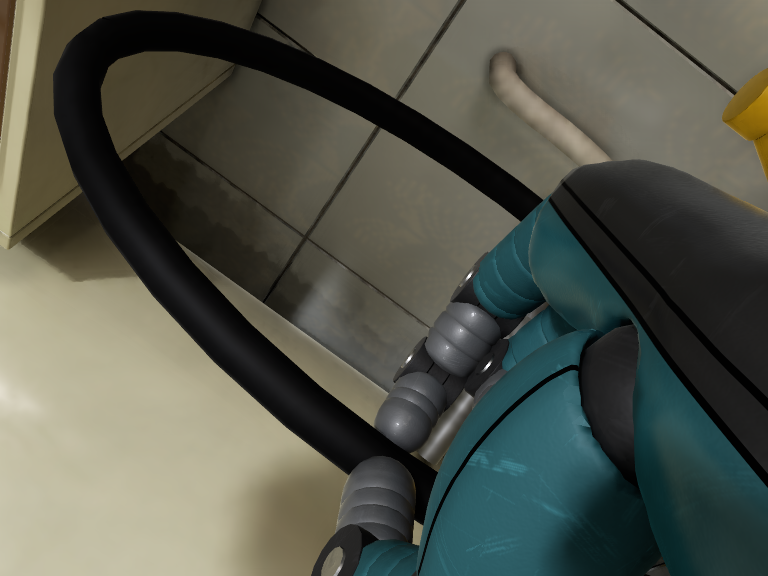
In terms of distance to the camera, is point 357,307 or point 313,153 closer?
point 313,153

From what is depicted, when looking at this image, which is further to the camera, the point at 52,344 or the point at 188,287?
the point at 52,344

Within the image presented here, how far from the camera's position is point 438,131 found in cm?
26.6

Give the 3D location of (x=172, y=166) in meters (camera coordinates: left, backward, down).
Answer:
(0.236, -0.816, -0.136)

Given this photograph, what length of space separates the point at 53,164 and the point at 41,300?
0.418 feet

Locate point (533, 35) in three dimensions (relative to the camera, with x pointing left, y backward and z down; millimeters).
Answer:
(-116, -565, -195)

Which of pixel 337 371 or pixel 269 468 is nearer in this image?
pixel 269 468

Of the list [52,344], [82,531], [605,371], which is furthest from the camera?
[52,344]

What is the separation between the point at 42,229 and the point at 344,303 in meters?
0.349

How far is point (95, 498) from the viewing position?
1.669ft

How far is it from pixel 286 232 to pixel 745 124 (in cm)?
49.8

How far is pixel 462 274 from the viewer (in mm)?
748

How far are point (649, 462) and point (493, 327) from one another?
3.95 inches

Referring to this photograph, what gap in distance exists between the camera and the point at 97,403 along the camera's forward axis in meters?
0.533

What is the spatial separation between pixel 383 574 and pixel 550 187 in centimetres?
55.9

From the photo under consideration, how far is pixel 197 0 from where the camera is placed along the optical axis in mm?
510

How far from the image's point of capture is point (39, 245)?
1.912 feet

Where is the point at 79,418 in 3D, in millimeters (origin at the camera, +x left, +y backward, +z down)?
(219, -524, 94)

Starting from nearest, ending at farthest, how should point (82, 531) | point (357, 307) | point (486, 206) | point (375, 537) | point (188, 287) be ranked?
point (375, 537), point (188, 287), point (82, 531), point (486, 206), point (357, 307)

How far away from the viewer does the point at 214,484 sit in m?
0.541

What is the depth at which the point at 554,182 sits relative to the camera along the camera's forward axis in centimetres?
63.9

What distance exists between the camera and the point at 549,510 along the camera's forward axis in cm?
8.7

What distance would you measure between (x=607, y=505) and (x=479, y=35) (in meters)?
0.549
